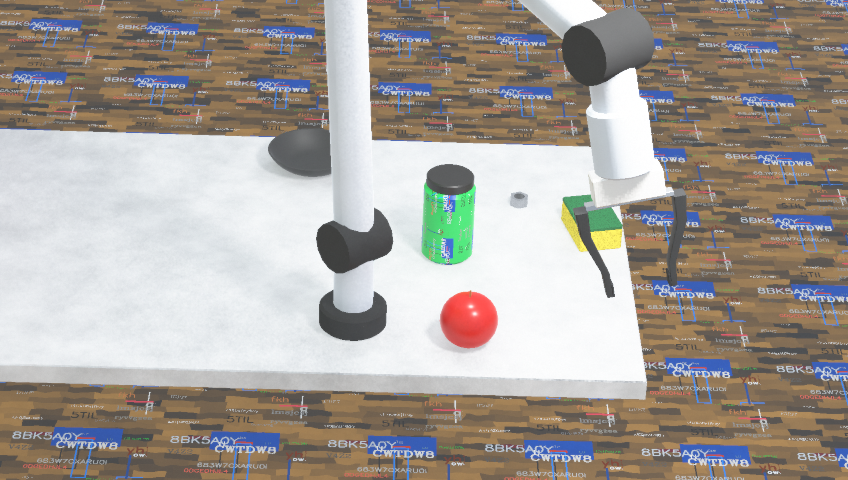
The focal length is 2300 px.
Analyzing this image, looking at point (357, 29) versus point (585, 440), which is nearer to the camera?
point (357, 29)

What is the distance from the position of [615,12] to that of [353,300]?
71.4 cm

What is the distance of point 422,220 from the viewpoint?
10.901 feet

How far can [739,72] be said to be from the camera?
18.699 ft

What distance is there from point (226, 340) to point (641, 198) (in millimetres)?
742

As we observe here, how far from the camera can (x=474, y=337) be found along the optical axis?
3101 mm

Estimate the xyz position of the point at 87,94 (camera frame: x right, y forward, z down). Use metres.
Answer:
(-0.799, 5.472, -0.346)

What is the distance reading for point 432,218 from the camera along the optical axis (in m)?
3.287

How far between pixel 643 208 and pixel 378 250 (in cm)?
207.5

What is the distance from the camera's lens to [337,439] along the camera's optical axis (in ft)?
14.137

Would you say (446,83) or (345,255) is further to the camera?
(446,83)

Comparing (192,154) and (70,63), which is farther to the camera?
(70,63)

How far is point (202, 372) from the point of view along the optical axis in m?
3.073

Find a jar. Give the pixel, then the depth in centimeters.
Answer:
[448, 214], 327.4 centimeters

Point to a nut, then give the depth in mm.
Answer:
(519, 200), 3466 mm

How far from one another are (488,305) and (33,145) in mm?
874

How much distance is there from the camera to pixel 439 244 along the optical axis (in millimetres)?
3302

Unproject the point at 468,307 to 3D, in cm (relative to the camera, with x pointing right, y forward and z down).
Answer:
(6.0, 309.9, 9.1)

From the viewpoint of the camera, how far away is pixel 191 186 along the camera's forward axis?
11.462 ft
